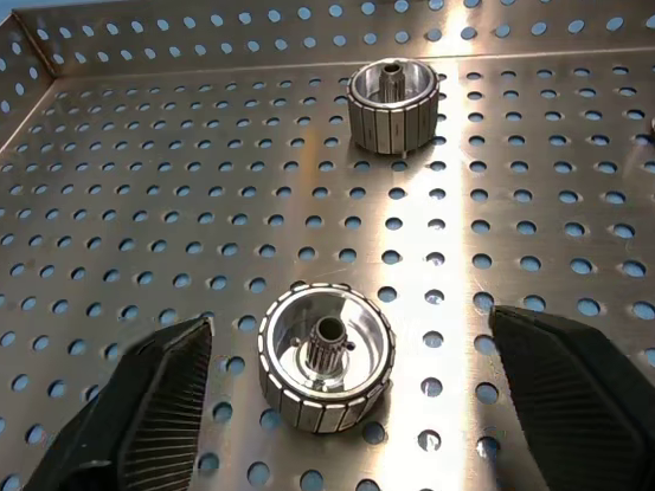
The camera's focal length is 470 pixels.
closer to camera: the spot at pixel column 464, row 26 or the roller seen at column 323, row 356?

the roller seen at column 323, row 356

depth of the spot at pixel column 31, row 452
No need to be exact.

139 mm

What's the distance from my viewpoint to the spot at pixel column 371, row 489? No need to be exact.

121 mm

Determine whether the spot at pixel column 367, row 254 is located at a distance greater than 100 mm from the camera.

yes

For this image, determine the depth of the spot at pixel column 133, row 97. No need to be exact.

257 mm

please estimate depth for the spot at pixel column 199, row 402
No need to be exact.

91 mm

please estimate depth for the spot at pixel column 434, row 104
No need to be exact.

187 mm

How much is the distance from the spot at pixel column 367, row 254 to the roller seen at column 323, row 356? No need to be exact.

54 mm

